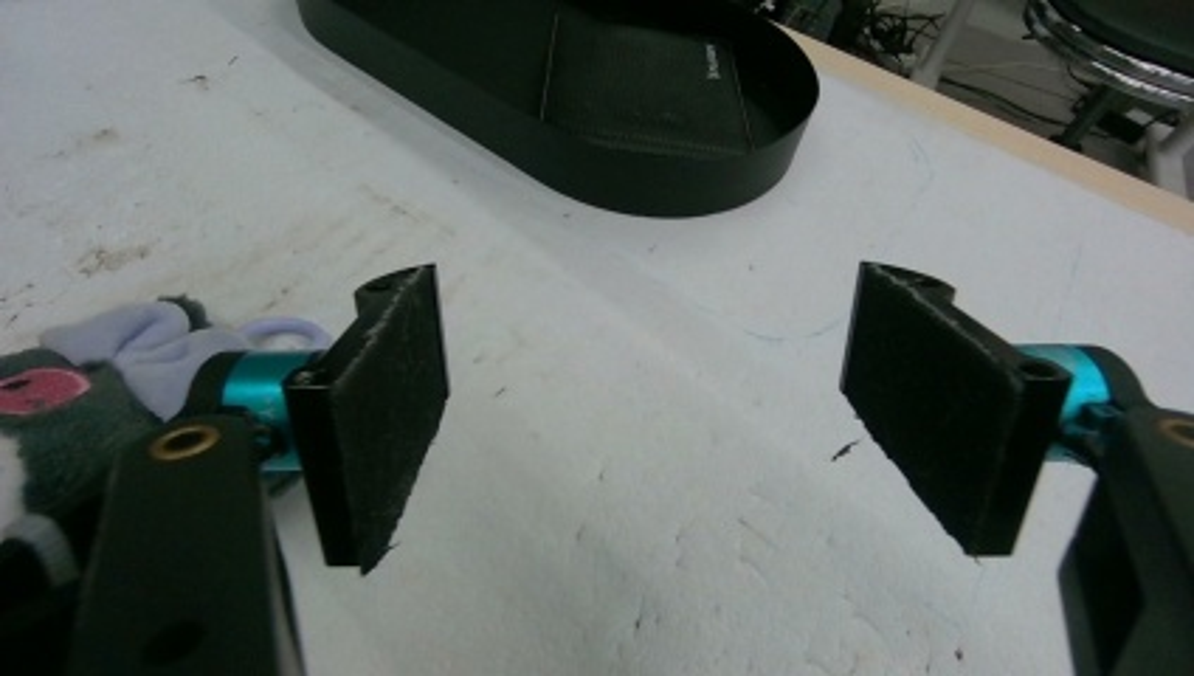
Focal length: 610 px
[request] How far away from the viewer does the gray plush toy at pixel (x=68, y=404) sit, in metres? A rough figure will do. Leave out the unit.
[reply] 0.13
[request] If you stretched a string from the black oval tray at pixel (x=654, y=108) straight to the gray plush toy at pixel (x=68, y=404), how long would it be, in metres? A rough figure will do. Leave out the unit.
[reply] 0.25
